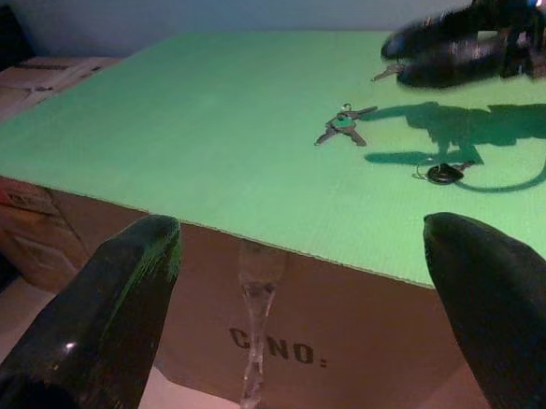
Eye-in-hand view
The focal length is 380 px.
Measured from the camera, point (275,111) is 39 cm away.
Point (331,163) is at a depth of 31 cm.
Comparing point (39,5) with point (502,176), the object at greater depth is point (39,5).
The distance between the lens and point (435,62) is 24 cm.
